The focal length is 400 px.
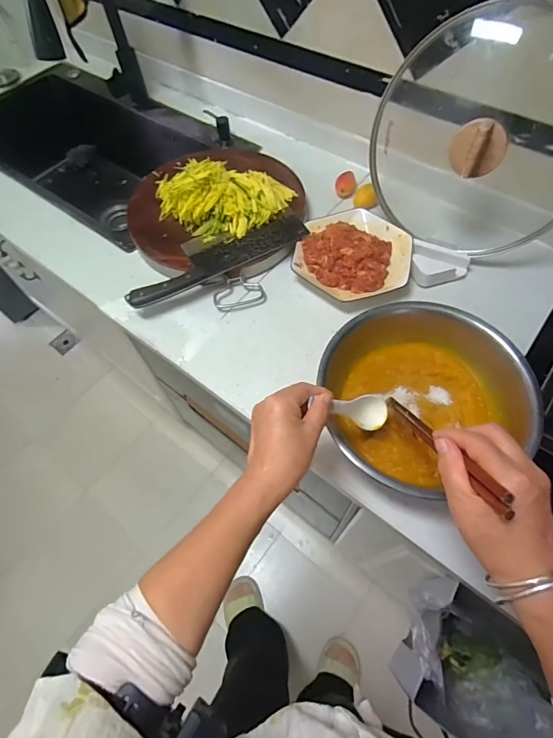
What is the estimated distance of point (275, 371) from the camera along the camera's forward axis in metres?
0.611

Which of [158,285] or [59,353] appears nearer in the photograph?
[158,285]

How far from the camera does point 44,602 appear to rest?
4.223 ft

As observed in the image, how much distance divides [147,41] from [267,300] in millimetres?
740

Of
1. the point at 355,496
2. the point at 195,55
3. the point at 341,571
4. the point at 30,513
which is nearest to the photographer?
the point at 355,496

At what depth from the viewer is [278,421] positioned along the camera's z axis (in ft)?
1.213

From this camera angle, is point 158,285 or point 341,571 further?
point 341,571

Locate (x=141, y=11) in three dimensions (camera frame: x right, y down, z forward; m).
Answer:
(-0.291, -0.770, 0.859)

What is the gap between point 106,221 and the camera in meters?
1.098

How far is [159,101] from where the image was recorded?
995mm

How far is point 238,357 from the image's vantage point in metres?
0.628

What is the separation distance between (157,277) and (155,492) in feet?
3.382

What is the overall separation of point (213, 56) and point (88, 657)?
3.530ft

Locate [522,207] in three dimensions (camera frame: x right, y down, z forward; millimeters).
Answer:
(416, -274, 675)

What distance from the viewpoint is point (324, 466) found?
556mm

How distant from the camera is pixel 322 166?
0.854 meters

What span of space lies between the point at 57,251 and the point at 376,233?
58.9 centimetres

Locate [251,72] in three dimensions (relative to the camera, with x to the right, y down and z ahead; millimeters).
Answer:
(-54, -634, 853)

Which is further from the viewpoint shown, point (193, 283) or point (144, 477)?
point (144, 477)

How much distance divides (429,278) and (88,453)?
1.338 metres

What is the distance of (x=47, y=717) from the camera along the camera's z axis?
0.226 m

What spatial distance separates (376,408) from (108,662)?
0.356 meters

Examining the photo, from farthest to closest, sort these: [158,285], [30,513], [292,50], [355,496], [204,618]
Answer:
[30,513]
[292,50]
[158,285]
[355,496]
[204,618]
